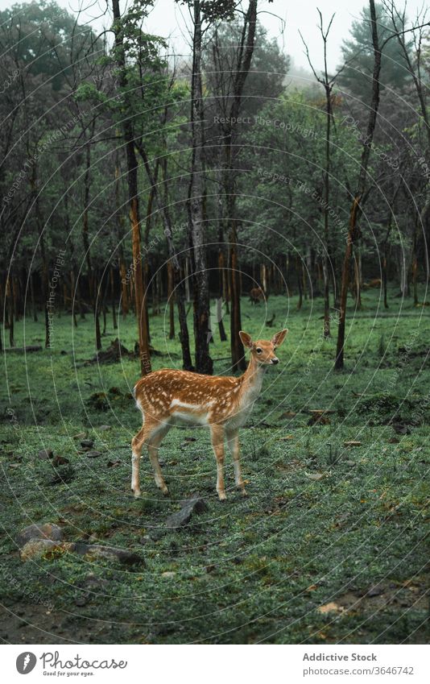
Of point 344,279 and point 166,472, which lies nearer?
point 166,472

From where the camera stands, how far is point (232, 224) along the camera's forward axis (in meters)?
25.2

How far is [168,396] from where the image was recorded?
39.4 ft

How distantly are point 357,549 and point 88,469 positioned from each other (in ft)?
20.2

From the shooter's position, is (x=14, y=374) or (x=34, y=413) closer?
(x=34, y=413)

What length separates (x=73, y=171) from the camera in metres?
54.7

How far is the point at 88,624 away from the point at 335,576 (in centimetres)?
296

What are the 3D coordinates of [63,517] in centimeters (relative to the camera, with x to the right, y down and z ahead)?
(-239, 276, 1130)

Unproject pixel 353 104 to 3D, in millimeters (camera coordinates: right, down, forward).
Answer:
(13594, -23248, 70375)

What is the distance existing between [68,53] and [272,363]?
51.2m

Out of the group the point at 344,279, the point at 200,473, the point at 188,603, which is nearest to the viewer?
the point at 188,603

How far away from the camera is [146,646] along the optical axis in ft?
23.7

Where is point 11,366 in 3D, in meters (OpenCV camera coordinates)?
(-9.17, 1.09, 32.44)

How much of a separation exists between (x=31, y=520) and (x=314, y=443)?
6.00 metres

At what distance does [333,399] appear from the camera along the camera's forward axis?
1997cm

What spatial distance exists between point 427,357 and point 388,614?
18874 mm

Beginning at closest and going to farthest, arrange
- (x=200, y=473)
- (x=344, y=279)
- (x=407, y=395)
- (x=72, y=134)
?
(x=200, y=473)
(x=407, y=395)
(x=344, y=279)
(x=72, y=134)

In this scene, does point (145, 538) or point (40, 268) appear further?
point (40, 268)

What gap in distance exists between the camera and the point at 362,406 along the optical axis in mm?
18109

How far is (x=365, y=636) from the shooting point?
7.29m

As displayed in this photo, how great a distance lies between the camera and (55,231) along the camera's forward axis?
184ft

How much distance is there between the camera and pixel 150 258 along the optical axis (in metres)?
66.3

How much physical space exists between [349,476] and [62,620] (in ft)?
19.0
